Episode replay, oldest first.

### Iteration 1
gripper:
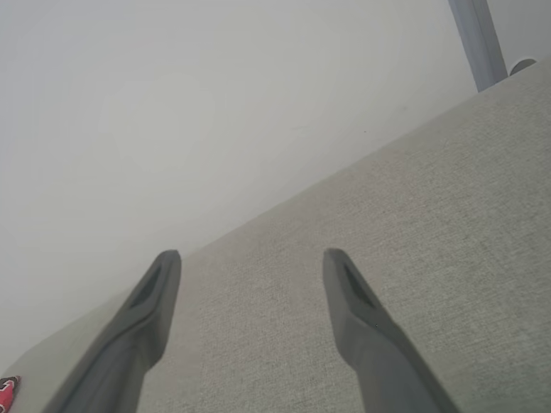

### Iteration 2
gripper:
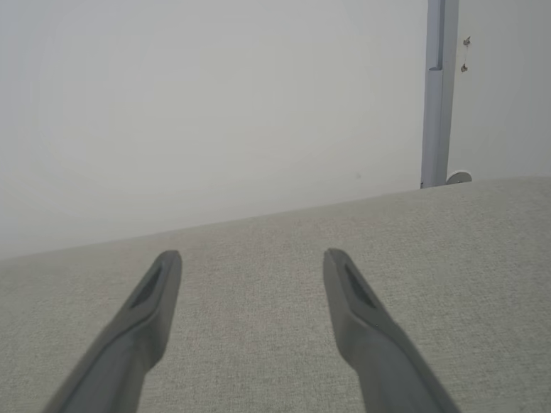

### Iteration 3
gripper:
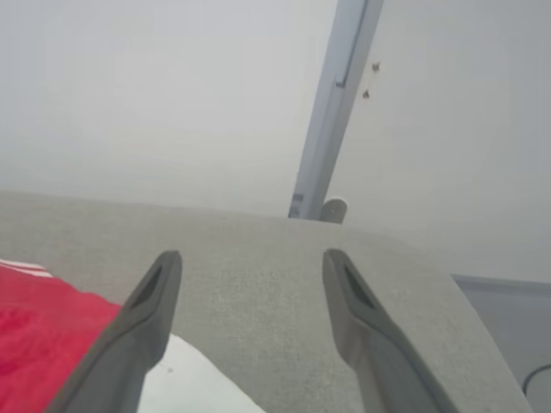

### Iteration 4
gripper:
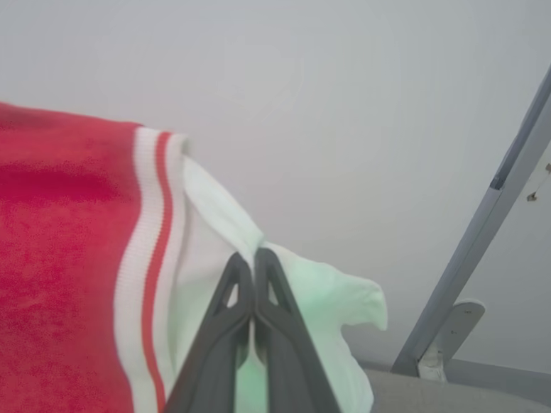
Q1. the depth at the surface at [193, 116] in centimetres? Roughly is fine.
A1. 30 centimetres.

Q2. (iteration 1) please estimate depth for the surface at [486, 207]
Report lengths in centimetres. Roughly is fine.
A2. 26 centimetres.

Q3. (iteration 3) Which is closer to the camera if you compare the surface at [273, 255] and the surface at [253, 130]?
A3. The surface at [273, 255].

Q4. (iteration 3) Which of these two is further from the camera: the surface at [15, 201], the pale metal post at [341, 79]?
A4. The pale metal post at [341, 79].

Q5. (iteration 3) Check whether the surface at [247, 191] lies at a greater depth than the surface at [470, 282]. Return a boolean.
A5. False

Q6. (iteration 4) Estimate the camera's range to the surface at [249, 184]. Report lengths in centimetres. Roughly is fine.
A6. 34 centimetres.

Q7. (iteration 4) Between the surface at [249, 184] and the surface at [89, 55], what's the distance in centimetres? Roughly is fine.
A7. 18 centimetres.

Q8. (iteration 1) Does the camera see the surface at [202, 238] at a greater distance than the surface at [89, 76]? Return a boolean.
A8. True

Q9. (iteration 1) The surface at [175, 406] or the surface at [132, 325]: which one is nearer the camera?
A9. The surface at [132, 325].

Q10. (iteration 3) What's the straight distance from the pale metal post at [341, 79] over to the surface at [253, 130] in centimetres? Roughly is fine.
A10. 14 centimetres.

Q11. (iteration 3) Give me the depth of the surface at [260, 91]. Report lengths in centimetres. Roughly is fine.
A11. 45 centimetres.

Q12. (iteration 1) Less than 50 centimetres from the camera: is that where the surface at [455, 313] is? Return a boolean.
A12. True

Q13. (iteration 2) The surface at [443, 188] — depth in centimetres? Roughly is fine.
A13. 42 centimetres.

